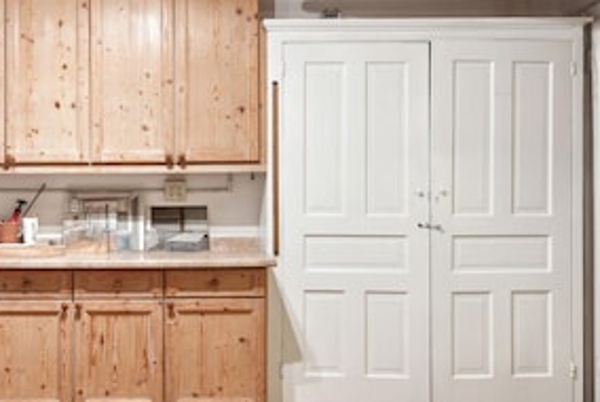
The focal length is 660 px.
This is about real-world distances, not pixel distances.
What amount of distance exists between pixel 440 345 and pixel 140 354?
1622mm

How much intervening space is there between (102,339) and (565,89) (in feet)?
9.24

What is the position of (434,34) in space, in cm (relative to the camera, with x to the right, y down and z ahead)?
(69, -89, 373)

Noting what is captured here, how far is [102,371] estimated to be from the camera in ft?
10.9

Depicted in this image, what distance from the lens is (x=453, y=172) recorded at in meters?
3.77

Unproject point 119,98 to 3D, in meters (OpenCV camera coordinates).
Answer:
(-1.00, -0.57, 3.51)

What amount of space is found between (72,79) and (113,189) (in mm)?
743

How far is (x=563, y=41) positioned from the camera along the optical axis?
12.7 ft

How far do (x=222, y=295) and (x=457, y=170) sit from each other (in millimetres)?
1434

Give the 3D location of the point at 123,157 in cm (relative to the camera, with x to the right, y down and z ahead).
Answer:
(-98, -24, 353)

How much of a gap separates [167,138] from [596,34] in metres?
2.47

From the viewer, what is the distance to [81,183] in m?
3.85

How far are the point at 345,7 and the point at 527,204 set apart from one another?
154cm

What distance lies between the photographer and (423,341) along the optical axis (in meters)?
3.76

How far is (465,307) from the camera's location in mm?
3818

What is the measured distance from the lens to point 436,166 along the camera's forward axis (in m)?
3.75

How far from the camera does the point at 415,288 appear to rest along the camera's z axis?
3746mm

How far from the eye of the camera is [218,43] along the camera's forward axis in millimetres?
3604

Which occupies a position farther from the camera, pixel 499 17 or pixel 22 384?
pixel 499 17
